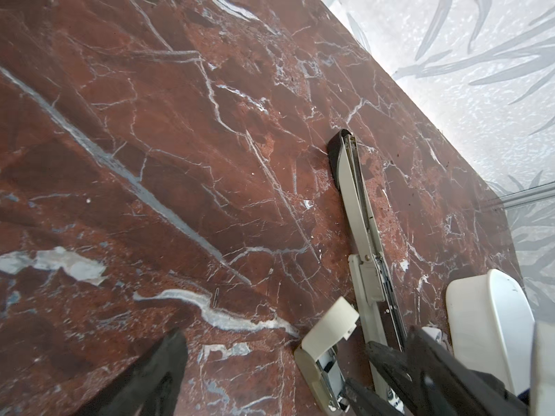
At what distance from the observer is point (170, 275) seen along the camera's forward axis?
163 mm

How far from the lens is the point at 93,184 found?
156 mm

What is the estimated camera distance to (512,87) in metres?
0.466

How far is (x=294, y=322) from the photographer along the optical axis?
0.654 ft

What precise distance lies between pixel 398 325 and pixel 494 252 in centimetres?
50.1

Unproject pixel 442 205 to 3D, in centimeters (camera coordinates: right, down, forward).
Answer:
(32.3, -0.5, 43.2)

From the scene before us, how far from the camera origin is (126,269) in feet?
0.498

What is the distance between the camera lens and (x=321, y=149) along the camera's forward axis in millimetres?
284

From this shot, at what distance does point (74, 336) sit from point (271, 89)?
0.251m

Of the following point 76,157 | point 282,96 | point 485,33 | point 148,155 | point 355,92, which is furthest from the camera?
point 485,33

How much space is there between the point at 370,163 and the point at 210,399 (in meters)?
0.311

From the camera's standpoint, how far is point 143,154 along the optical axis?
0.577ft

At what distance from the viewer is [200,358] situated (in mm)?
158

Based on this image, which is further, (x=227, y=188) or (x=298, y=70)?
(x=298, y=70)

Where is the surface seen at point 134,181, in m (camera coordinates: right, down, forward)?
(-0.097, -0.017, 0.168)

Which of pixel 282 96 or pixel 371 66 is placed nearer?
pixel 282 96

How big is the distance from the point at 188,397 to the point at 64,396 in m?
0.060

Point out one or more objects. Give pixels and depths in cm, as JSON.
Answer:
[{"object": "longer beige stapler", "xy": [359, 216], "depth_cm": 24.7}, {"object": "short stapler", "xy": [326, 342], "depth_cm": 15.1}]
